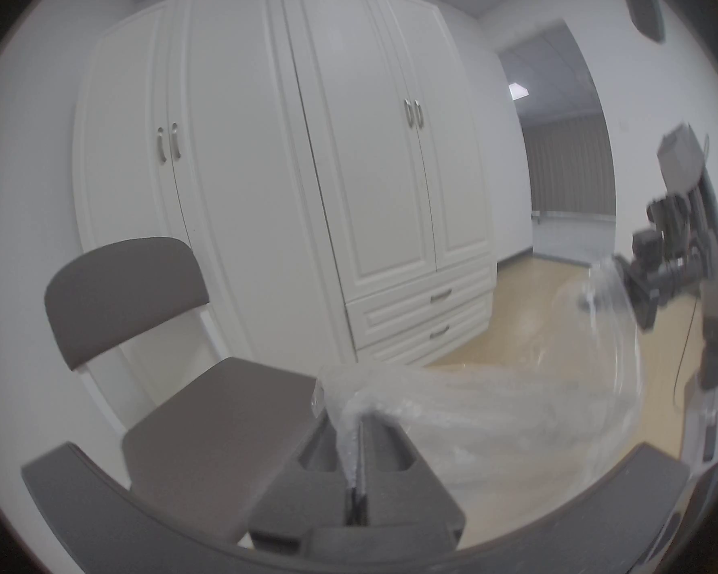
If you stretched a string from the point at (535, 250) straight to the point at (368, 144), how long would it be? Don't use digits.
Two hundred seventy-nine centimetres
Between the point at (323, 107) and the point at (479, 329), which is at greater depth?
The point at (479, 329)
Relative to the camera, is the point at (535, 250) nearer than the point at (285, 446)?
No
